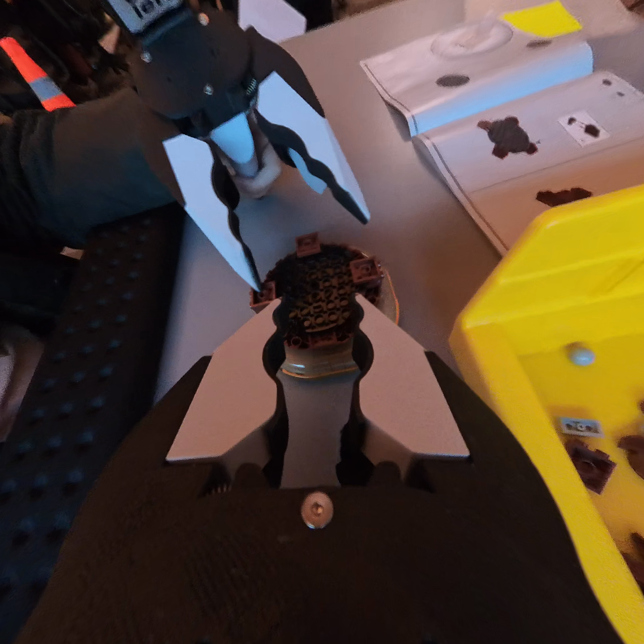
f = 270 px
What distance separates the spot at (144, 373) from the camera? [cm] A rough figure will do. approx. 19 cm
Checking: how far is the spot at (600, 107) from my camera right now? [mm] approx. 229 mm
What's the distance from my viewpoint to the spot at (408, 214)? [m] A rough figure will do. approx. 0.23 m
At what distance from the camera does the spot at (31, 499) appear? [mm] approx. 158 mm
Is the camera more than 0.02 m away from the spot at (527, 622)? yep
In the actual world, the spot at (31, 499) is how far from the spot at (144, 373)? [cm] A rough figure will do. approx. 9 cm
